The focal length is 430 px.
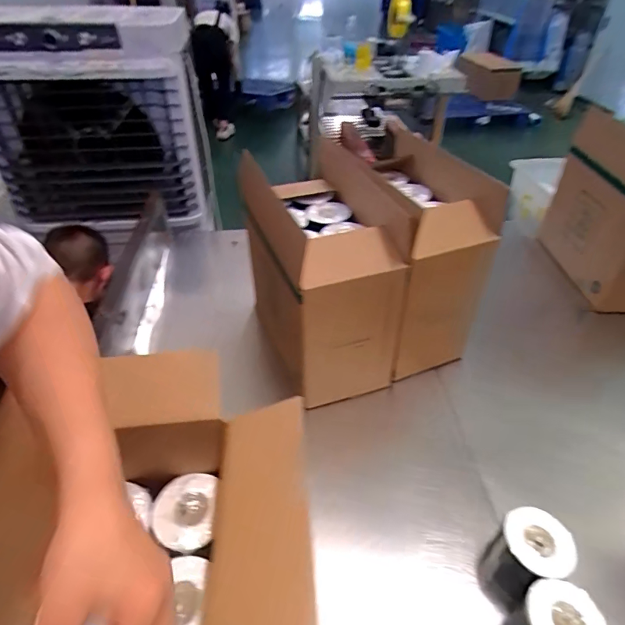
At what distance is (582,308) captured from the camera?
1.197 metres

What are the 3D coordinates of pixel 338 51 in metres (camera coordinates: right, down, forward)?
(0.133, -1.307, 2.162)

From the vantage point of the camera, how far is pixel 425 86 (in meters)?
2.040

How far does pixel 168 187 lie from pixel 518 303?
3.995ft

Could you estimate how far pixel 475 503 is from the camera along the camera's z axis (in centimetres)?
74.4

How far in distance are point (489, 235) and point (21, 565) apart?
81.1 cm

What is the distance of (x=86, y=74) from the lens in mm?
1226

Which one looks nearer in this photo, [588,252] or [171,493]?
[171,493]

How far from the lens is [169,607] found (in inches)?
12.54

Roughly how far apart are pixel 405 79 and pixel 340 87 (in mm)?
388

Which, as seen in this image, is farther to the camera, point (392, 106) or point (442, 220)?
point (392, 106)

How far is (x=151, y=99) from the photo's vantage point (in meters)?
1.303

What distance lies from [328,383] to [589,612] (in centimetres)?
52.1

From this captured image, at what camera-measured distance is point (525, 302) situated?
1287 mm

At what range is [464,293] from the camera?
35.91 inches

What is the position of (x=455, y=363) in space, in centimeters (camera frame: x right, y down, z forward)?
(34.0, 12.1, 102.9)

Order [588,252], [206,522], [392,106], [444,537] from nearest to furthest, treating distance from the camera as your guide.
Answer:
[206,522], [444,537], [588,252], [392,106]

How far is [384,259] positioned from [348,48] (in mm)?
1653

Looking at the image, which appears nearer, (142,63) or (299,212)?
(299,212)

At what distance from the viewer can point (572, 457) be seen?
2.852 ft

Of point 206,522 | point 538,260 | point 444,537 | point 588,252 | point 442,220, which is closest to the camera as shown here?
point 206,522

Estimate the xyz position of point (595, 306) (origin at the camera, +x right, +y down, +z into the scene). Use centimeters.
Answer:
(76.7, -1.5, 117.2)
